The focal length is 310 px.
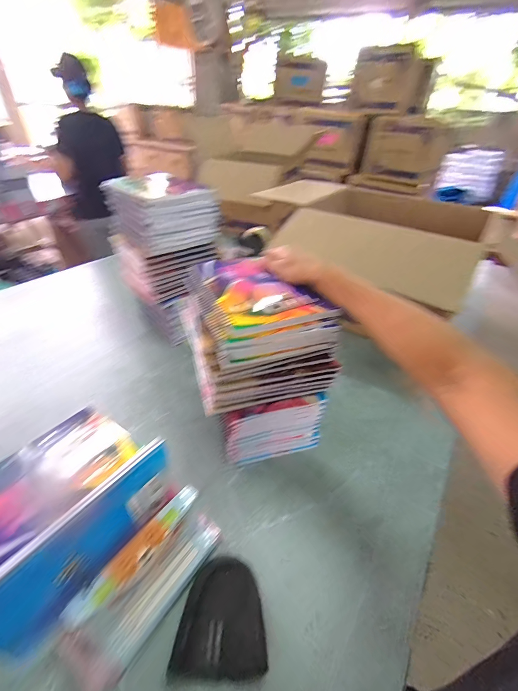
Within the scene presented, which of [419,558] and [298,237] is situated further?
[298,237]

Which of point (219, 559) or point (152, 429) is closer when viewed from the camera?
point (219, 559)

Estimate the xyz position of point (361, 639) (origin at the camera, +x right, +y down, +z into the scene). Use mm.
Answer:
(121, 346, 365)

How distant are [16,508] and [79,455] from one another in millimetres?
88

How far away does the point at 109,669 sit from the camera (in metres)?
0.320

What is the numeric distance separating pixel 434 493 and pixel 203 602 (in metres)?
0.384

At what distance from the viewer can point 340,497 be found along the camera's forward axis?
499mm

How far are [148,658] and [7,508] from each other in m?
0.247

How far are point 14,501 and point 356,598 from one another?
0.457 m

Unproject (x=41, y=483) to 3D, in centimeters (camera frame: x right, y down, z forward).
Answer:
(-29.3, 18.6, 41.9)

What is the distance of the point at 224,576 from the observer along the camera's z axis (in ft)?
1.279

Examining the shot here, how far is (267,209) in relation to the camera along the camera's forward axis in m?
1.332

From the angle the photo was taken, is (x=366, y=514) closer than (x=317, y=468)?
Yes

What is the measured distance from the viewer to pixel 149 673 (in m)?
0.323

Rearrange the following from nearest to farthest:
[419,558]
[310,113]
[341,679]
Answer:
[341,679], [419,558], [310,113]

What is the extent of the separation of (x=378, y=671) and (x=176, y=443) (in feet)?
1.297

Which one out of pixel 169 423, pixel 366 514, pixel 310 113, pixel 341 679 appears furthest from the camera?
pixel 310 113

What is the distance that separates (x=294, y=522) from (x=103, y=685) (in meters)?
0.268

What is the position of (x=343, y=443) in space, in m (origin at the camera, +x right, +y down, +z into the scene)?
(0.160, 0.185, 0.586)

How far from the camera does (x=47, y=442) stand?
1.518 feet

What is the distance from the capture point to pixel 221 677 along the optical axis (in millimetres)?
326

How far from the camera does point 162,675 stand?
324 mm

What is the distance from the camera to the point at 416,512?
48.6cm
